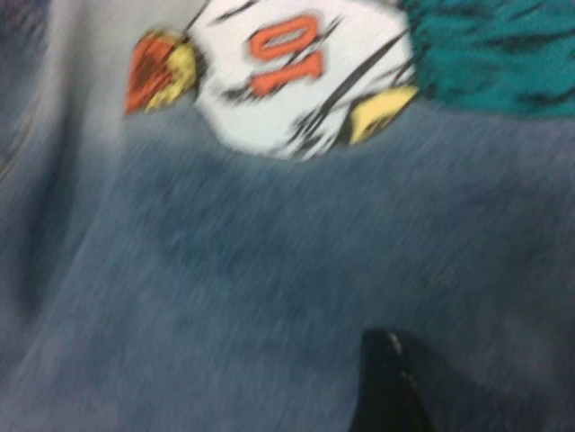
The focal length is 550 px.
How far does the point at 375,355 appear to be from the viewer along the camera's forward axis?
109 mm

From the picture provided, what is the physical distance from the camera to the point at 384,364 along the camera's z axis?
0.345 ft

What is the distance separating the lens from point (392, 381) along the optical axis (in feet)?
0.325

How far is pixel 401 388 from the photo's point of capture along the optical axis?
9.7 cm

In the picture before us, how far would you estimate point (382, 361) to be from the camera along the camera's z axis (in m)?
0.107

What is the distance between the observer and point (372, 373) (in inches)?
4.03
